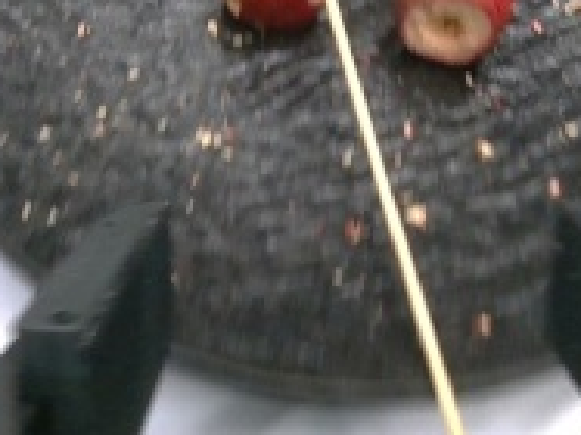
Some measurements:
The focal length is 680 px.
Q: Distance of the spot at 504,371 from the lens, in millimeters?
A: 129 millimeters
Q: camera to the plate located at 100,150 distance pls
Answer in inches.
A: 6.1 inches
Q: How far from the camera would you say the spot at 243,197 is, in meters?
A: 0.156 meters
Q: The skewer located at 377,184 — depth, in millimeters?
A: 161 millimeters
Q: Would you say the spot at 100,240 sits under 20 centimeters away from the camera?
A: Yes
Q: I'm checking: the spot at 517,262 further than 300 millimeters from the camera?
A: No
